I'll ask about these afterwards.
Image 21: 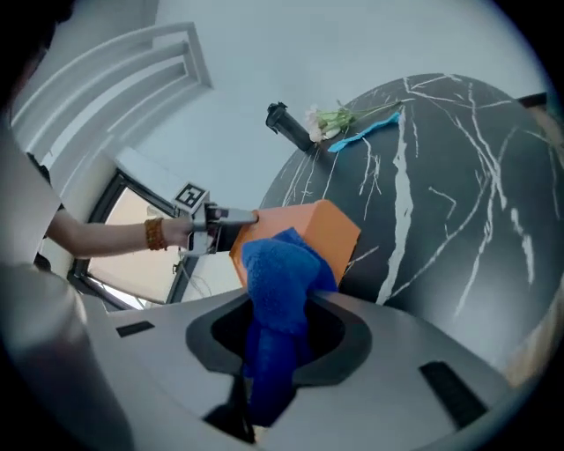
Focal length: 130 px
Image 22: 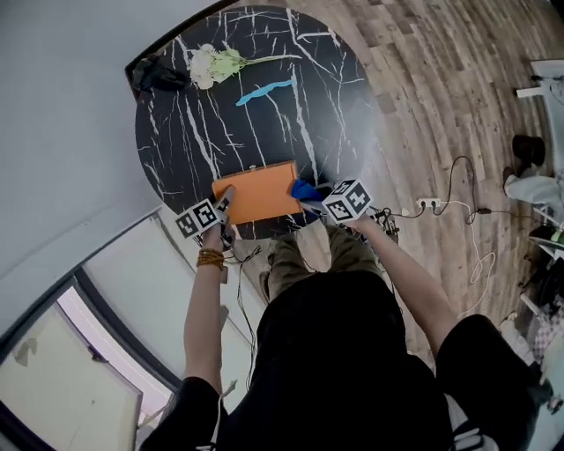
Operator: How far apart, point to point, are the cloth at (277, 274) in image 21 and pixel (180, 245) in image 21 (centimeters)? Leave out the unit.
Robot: 25.9
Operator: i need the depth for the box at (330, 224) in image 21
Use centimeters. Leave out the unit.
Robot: 13.9
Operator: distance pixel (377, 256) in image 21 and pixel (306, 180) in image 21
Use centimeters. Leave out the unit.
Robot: 27.9
